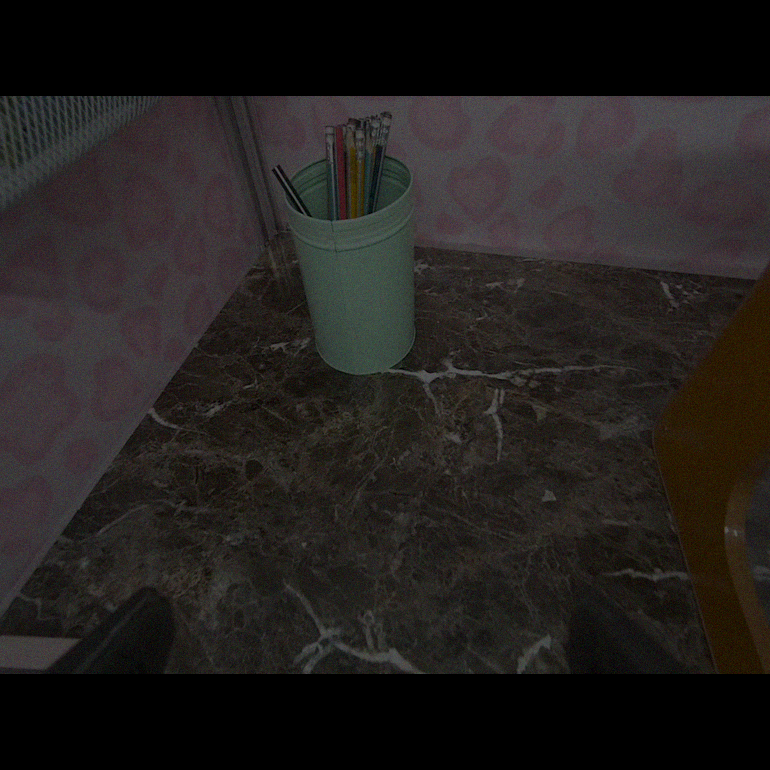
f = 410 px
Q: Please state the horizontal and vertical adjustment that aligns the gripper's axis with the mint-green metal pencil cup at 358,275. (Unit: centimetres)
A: Jog 0.5 cm to the left and 0.7 cm up.
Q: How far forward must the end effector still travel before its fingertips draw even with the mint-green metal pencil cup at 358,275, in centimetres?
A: 25.6 cm along the approach axis.
